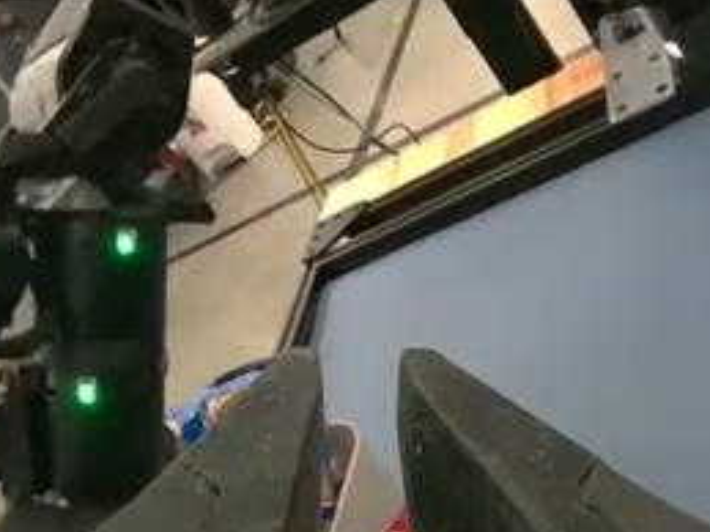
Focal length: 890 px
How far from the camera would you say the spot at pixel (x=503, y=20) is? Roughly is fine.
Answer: About 1.07m.
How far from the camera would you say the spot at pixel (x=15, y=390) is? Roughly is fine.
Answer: About 0.35m.
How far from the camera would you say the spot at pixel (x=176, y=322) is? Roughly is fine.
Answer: About 3.33m.
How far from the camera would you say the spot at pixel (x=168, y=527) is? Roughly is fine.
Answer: About 0.06m.
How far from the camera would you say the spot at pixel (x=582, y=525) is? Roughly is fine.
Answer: About 0.07m.
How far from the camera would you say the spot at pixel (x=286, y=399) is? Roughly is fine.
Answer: About 0.09m.
